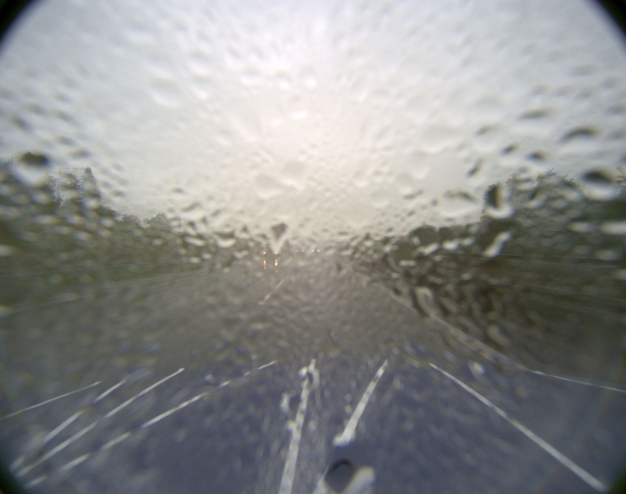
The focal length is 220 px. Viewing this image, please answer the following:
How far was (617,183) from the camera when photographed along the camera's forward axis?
67.4ft

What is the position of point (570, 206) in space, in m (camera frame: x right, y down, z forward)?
(29.18, -4.90, 25.02)

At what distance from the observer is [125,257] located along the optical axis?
18643mm

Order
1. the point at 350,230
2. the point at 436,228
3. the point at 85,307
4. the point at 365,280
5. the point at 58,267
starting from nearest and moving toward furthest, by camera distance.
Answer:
1. the point at 350,230
2. the point at 85,307
3. the point at 365,280
4. the point at 58,267
5. the point at 436,228

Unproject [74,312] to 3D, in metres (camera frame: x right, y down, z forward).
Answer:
(-6.53, 1.71, 5.98)

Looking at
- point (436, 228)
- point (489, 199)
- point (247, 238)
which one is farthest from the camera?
point (247, 238)

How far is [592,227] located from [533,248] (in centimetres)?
663

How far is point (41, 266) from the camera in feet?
41.0

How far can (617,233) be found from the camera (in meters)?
21.7

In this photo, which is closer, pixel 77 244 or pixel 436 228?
pixel 77 244

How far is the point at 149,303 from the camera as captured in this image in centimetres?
681

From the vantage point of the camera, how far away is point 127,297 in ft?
25.7

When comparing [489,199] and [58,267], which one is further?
[489,199]

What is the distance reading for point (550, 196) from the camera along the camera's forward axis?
2819cm

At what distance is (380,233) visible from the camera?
2.88m

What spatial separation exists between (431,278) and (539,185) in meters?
36.2

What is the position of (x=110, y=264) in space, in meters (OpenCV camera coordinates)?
(-15.09, 1.09, 16.25)

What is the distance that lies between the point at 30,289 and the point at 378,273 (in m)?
16.7

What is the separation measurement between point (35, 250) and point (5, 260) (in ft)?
7.07

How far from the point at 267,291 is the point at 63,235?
63.6ft

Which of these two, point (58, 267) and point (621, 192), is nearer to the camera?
point (58, 267)

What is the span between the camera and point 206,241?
1484 inches

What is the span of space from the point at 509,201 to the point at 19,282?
48805 mm
